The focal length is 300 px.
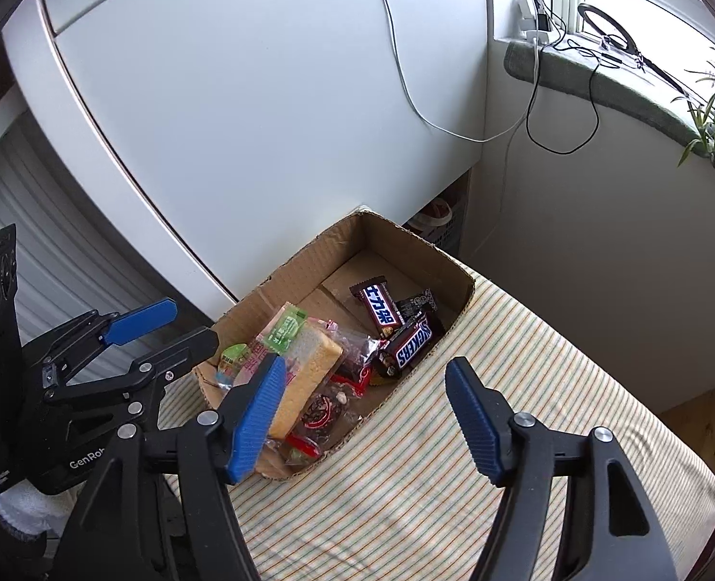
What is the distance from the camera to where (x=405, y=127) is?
0.405m

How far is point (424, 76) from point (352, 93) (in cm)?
14.4

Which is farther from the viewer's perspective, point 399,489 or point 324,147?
point 324,147

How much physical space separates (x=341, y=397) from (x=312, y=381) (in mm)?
31

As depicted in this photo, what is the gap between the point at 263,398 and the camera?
0.307ft

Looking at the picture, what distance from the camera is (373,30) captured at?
0.253 meters

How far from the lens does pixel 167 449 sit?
63mm

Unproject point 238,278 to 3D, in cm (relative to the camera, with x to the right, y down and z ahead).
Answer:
(-15.6, -1.5, 36.5)

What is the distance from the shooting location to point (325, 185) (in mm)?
377

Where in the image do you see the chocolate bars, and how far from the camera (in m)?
(409, 346), 0.278 m

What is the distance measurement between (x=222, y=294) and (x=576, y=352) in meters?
0.437

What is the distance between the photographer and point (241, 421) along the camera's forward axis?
0.076 m

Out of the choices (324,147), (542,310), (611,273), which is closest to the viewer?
(324,147)

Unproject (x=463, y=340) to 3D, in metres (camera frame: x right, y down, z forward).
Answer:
(0.115, 0.055, 0.304)

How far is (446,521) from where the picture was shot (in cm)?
21.0

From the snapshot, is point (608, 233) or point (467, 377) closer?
point (467, 377)

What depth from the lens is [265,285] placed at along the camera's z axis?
1.029ft

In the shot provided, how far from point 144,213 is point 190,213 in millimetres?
55

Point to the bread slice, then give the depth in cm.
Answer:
(304,379), 25.5 cm
